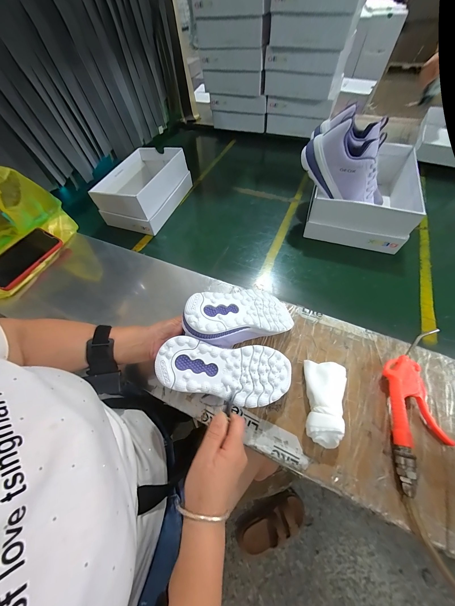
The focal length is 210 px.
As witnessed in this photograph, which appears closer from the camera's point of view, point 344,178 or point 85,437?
point 85,437

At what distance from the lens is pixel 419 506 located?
28.3 cm

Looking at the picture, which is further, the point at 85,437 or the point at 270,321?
the point at 270,321

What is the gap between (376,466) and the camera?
0.304 m

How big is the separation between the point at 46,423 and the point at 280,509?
946 mm

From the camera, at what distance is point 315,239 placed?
1.901 feet

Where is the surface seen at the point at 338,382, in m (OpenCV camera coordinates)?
(0.174, 0.125, 0.334)

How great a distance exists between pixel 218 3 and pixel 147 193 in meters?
0.654

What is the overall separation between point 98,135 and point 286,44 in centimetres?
65.4

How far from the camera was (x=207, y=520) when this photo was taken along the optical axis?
0.746 feet

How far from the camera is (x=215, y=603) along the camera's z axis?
0.200m

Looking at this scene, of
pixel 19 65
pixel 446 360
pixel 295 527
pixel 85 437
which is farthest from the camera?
pixel 295 527

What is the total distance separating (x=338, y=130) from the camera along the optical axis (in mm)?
449

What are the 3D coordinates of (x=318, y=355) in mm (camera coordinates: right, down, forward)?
(165, 94, 384)

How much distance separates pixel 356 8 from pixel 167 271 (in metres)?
0.862

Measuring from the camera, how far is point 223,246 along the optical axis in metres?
0.581

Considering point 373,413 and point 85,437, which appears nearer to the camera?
point 85,437

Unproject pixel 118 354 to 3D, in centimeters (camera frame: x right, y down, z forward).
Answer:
(-16.7, 8.0, 32.7)

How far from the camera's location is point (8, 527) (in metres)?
0.135

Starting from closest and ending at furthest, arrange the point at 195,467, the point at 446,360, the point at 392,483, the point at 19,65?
the point at 195,467 < the point at 392,483 < the point at 446,360 < the point at 19,65

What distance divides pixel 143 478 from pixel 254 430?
0.546ft

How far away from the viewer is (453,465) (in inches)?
11.80

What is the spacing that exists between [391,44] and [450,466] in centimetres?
230.1
